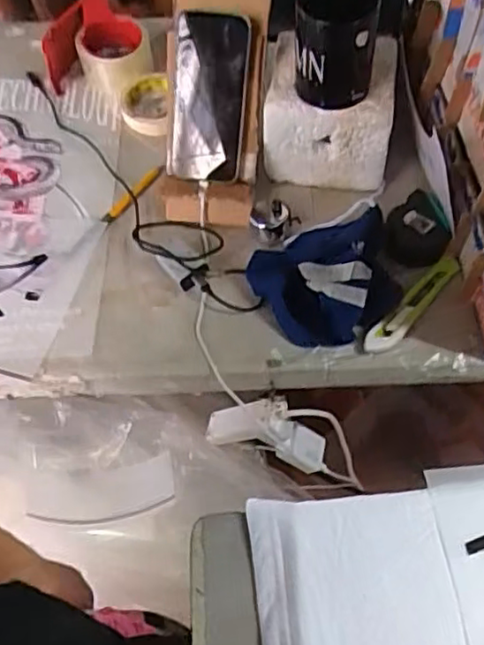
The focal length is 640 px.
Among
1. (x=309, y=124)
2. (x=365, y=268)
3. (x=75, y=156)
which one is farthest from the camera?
(x=75, y=156)

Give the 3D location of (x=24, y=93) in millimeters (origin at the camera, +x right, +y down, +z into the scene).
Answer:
(-296, -309, 929)

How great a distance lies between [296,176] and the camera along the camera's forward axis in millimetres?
799

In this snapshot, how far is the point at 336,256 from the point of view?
0.68 meters

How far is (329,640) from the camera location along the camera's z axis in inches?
15.60

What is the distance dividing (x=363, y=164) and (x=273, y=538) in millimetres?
486

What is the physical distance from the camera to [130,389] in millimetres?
684

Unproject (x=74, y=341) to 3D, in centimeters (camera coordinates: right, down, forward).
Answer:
(-17.7, 2.1, 69.0)

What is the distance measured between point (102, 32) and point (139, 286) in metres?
0.43

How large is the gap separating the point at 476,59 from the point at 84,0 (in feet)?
1.84

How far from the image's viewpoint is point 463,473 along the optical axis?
1.488ft

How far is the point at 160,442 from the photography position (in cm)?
83.1

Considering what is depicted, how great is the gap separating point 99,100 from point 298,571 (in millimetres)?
740

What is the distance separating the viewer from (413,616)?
0.40 m

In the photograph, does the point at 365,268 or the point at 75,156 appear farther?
the point at 75,156

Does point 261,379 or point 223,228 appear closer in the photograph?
point 261,379

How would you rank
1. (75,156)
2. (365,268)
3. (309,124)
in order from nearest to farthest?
(365,268) < (309,124) < (75,156)

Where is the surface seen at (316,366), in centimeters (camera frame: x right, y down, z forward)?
(7.8, 4.7, 66.7)

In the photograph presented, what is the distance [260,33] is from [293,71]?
2.07 inches

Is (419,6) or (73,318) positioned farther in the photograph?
(419,6)

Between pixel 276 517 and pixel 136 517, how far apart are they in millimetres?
382

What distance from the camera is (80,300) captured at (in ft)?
2.36

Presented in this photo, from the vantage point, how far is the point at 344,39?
65.2cm
